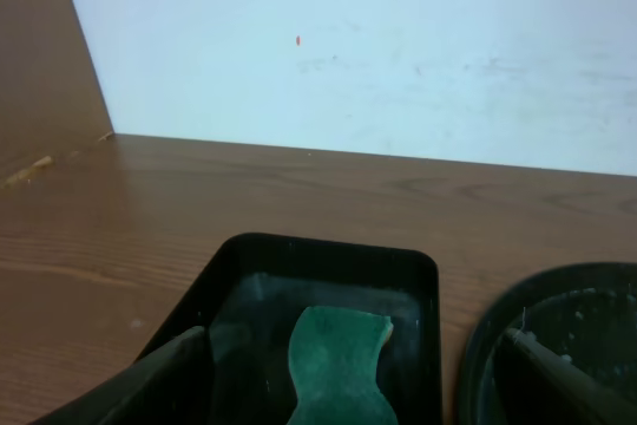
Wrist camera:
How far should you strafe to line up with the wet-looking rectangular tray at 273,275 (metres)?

I'd say 0.078m left.

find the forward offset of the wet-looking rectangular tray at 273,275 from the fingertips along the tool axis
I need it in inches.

Still 9.0in.

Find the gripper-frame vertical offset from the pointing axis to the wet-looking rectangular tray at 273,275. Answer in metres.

The gripper should go 0.140m down.

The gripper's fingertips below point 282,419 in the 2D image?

No.

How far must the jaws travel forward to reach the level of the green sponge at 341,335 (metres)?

That'd be 0.131m.

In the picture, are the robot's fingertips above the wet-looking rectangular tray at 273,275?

No.

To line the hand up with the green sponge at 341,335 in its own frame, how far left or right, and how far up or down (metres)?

Shift 0.009m left and 0.121m down.

